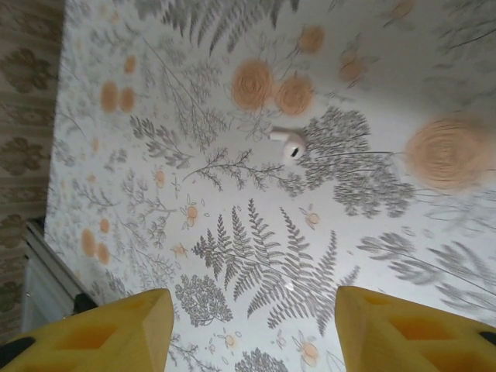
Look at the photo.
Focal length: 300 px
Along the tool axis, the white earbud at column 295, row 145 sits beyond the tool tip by 5.1 inches.
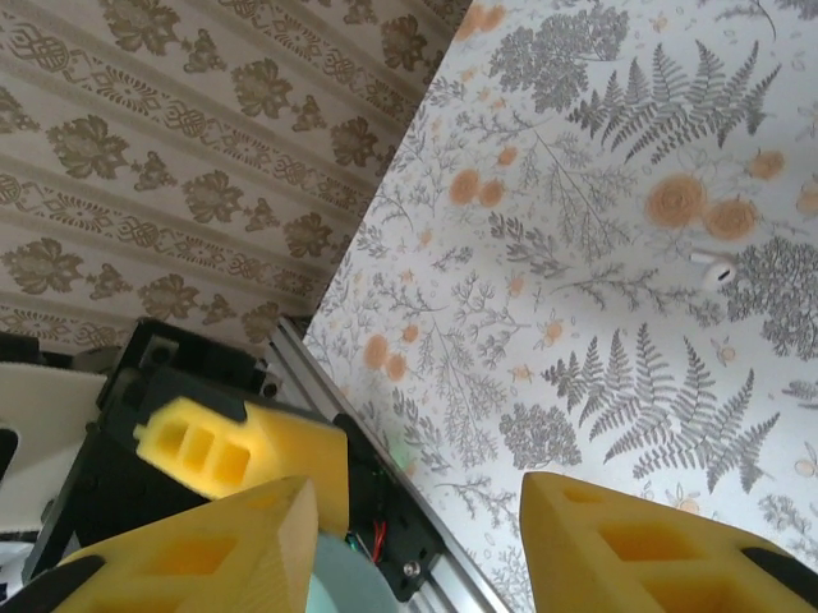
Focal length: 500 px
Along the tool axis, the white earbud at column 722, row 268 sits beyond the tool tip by 9.2 inches.
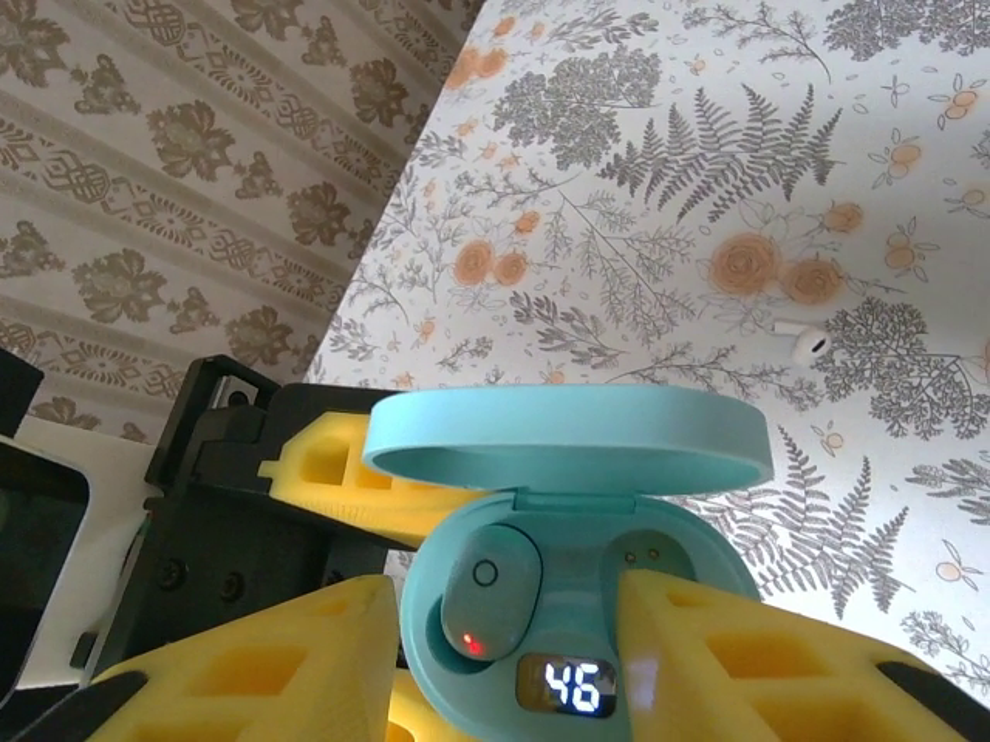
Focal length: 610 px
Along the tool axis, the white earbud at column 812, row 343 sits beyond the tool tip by 9.1 inches.
